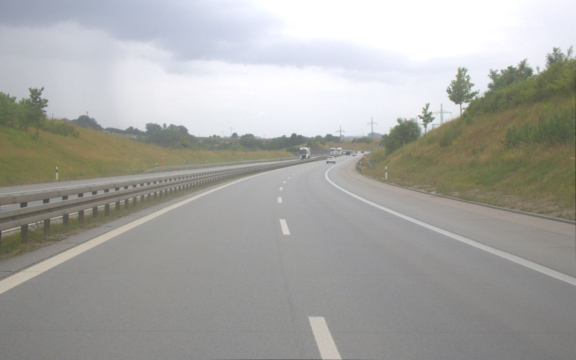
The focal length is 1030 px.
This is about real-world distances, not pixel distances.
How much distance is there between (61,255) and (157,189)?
2023 cm

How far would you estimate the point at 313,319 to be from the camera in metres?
10.0

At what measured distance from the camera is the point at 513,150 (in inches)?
2187

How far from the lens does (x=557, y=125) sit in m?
48.8

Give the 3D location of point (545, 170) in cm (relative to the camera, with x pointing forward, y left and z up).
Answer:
(4369, -1102, 25)

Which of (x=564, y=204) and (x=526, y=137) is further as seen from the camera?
(x=526, y=137)

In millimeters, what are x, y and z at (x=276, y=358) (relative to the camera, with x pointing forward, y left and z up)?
(8057, 74, -1417)

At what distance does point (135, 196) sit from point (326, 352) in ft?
77.1

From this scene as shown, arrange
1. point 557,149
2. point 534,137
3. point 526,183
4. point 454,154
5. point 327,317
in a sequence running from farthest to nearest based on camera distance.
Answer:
1. point 454,154
2. point 534,137
3. point 557,149
4. point 526,183
5. point 327,317

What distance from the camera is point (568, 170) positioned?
40998mm

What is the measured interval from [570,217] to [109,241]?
14.7 metres

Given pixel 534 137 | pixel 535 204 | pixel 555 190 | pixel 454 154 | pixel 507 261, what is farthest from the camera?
pixel 454 154

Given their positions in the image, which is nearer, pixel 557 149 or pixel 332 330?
pixel 332 330

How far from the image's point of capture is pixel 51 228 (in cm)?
2213

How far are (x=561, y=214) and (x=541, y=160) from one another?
17.7 m

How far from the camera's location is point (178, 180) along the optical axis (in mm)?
43754

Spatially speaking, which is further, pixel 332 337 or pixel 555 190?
pixel 555 190

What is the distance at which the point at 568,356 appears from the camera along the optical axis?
27.2 ft

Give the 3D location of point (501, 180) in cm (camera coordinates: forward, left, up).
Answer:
(4799, -1007, -20)

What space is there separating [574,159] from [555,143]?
273 inches

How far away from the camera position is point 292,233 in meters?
21.9

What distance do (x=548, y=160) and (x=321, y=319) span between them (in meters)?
37.5

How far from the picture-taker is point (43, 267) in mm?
14453
